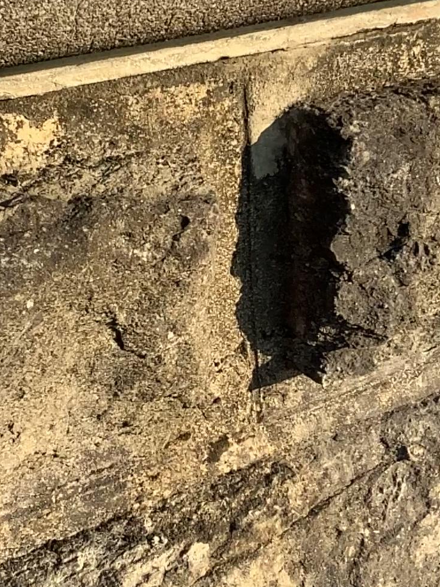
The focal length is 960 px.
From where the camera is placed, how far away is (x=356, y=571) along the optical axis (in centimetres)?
121

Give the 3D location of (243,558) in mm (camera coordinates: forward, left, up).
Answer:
(1096, -27, -300)

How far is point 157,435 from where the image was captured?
106cm

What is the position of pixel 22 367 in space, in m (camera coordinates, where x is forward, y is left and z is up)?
(0.82, 0.17, -0.06)

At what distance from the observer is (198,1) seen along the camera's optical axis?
77 cm

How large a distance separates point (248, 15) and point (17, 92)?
0.21 meters

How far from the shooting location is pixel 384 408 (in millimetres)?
1239

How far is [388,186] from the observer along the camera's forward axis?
1002 millimetres

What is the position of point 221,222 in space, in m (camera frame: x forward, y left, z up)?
(0.97, 0.00, 0.07)

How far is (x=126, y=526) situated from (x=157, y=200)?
0.41 m

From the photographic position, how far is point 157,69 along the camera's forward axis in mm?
906

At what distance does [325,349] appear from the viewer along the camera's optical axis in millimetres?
1075

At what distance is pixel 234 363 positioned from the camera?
3.55 ft

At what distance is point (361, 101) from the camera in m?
0.99
